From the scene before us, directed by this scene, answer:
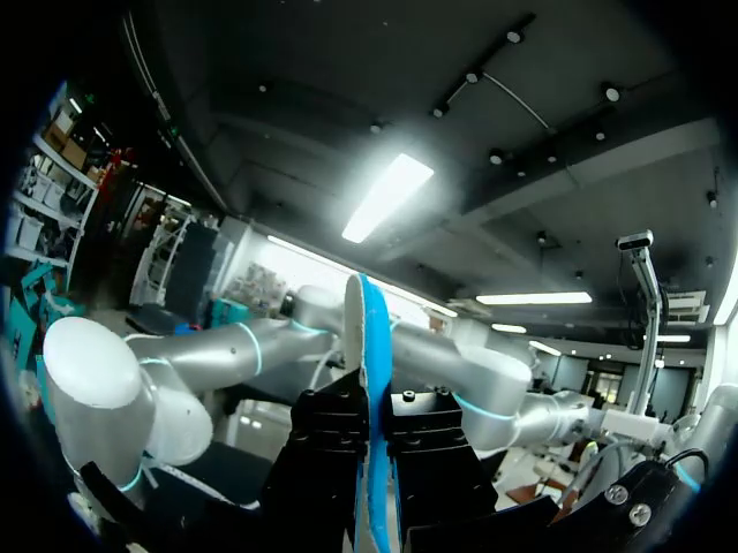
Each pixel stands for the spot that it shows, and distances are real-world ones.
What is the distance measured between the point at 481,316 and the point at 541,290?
1.82 metres

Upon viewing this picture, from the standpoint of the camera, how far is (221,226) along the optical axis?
4729mm

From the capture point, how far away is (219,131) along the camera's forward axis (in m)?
2.74

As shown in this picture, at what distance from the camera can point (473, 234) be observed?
302.8cm

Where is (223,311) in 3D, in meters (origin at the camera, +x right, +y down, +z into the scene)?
(-1.254, 0.234, 1.717)

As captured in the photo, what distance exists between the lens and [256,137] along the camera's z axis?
9.151ft

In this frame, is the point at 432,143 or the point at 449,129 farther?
the point at 432,143

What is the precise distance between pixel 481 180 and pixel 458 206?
0.51 metres

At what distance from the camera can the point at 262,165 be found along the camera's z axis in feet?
11.38

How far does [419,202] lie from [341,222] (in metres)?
1.77

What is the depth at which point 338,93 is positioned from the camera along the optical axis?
1.89 m

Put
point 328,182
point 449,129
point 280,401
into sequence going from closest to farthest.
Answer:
1. point 280,401
2. point 449,129
3. point 328,182

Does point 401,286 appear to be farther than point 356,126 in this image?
Yes

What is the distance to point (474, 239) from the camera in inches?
126.23

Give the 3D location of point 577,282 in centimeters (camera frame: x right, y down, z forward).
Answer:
(340.4, -0.5, 309.0)

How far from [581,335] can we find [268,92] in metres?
7.64

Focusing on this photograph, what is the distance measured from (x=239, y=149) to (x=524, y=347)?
7.62 metres

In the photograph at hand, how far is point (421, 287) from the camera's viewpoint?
5144mm

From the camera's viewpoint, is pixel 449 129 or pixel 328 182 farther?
pixel 328 182

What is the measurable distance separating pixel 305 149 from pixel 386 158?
1.13 m

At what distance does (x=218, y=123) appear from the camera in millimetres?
2545

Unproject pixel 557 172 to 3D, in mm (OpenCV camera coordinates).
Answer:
(1410, -861, 1355)

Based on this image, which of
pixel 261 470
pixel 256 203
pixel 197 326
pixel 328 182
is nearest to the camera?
pixel 261 470
